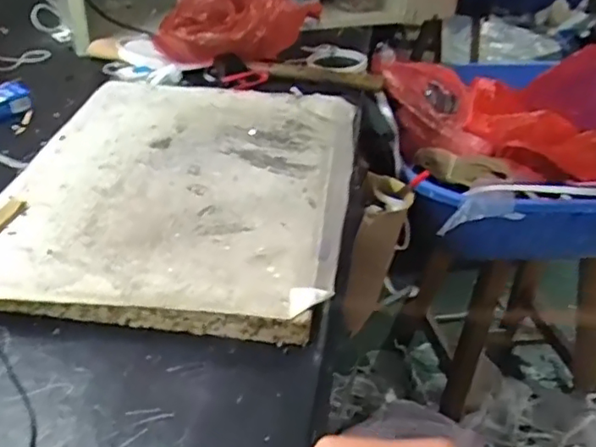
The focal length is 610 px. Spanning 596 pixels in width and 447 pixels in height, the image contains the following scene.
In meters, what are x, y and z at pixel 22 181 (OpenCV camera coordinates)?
(-0.267, -0.041, 0.582)

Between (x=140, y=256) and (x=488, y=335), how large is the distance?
3.258ft

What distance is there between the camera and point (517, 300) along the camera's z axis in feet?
4.780

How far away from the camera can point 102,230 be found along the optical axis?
1.686 ft

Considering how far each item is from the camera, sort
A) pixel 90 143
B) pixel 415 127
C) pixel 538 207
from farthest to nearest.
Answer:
pixel 415 127
pixel 538 207
pixel 90 143

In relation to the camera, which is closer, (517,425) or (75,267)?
(75,267)

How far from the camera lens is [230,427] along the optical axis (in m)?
0.387

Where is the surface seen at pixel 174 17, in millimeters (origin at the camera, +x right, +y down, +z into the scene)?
(-192, -321, 945)

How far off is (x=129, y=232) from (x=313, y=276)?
0.162 meters

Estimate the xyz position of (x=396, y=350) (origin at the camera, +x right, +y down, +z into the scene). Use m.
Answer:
(0.223, 0.288, 1.393)

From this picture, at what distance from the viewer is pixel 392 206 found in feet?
2.376

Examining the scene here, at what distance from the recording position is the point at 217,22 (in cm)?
95.2

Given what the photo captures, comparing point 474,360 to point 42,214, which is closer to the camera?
point 42,214

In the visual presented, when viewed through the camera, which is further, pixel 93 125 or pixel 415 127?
pixel 415 127

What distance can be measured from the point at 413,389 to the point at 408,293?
21.21 inches

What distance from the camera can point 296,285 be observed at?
0.465 m

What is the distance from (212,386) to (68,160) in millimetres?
314

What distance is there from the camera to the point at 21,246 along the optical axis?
490 millimetres

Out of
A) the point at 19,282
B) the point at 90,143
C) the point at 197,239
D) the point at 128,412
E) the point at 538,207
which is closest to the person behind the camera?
the point at 128,412

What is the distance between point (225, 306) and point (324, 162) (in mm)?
234

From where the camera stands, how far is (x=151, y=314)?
17.71 inches

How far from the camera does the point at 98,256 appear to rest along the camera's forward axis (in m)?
0.487

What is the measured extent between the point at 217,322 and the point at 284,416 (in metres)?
0.088
